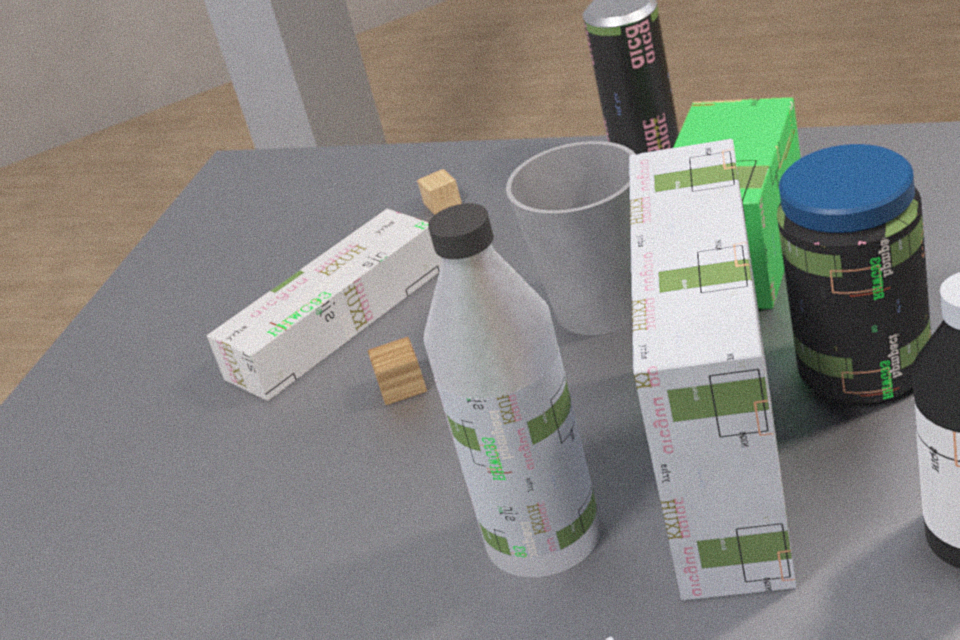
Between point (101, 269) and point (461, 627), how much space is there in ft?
7.85

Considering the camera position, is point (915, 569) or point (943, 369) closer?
point (943, 369)

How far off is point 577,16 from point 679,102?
0.55m

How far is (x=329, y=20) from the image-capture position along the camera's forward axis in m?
2.21

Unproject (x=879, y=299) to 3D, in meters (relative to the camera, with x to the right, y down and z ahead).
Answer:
(0.218, -0.011, 0.843)

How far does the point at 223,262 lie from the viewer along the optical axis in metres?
1.19

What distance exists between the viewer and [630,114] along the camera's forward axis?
1.11 meters

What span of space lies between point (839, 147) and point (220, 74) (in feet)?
9.74

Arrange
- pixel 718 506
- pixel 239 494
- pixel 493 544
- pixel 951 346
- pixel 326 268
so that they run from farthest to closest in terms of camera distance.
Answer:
pixel 326 268, pixel 239 494, pixel 493 544, pixel 718 506, pixel 951 346

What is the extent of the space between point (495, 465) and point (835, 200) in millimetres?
232

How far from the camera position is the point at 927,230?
40.08 inches

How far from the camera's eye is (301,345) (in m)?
1.03

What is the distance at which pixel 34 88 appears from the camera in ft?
11.58

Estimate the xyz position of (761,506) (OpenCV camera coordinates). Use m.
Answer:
(0.138, 0.091, 0.756)

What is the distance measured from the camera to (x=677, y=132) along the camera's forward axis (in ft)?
3.75

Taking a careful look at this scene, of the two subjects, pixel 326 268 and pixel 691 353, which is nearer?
pixel 691 353

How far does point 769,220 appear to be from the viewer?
38.23 inches
